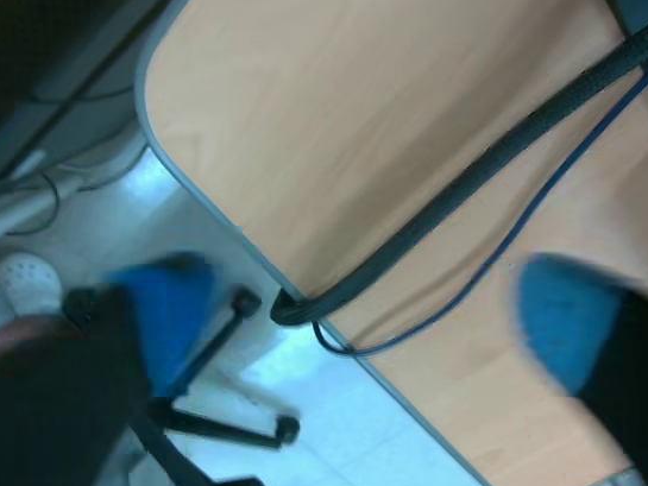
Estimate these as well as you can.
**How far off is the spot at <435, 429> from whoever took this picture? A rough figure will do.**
About 36 cm.

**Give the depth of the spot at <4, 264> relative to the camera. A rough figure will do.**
About 104 cm.

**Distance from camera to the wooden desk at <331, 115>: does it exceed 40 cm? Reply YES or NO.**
NO.

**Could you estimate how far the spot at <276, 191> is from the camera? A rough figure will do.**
About 29 cm.

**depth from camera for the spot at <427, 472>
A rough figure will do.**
About 139 cm.

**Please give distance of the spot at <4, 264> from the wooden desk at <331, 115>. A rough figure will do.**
About 107 cm.

